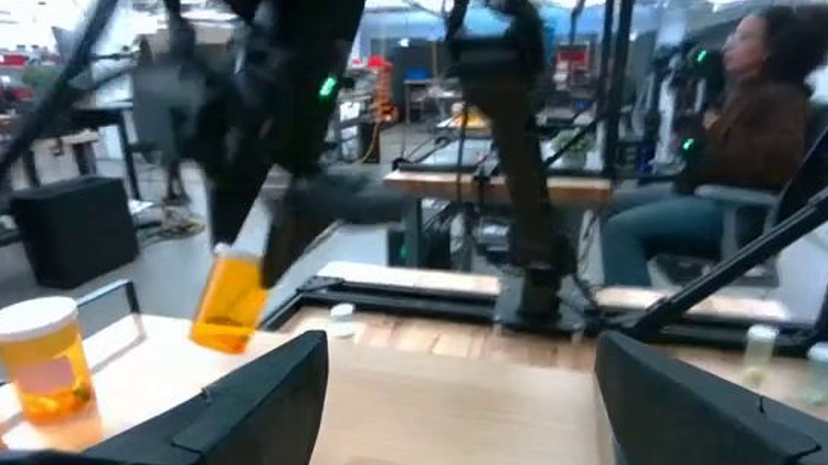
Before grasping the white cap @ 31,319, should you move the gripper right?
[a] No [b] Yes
[a]
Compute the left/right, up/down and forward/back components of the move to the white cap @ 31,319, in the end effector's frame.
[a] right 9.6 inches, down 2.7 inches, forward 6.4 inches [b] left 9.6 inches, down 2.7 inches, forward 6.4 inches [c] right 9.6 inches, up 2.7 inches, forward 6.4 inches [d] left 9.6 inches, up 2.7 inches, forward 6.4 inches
[b]
